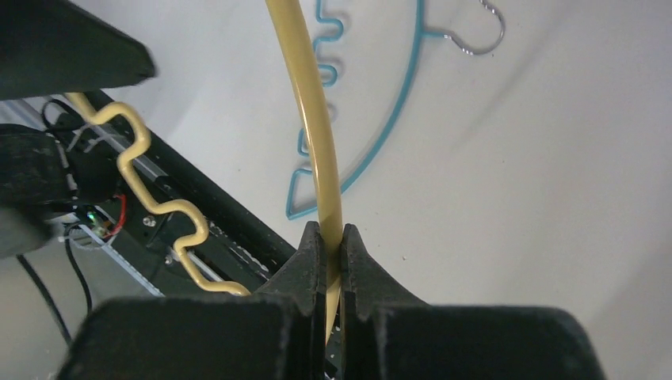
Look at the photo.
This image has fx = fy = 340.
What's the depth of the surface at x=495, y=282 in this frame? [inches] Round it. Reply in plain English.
Measured from the camera, the surface at x=495, y=282 is 14 in away.
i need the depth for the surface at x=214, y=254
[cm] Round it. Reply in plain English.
The camera is separated from the surface at x=214, y=254 by 41 cm.
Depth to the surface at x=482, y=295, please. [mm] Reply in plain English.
From where the picture was taken, the surface at x=482, y=295 is about 356 mm away.
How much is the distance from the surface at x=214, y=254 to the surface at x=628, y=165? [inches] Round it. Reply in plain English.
Straight-line distance, the surface at x=214, y=254 to the surface at x=628, y=165: 18 in.
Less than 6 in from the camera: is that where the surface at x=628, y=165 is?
No.
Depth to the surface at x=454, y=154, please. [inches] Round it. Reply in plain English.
From the lens, the surface at x=454, y=154 is about 14 in away.
